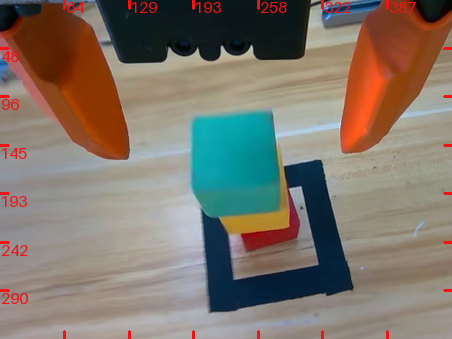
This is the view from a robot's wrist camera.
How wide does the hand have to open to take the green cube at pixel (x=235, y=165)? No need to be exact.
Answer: about 39 mm
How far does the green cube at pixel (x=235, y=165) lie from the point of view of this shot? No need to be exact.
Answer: about 164 mm
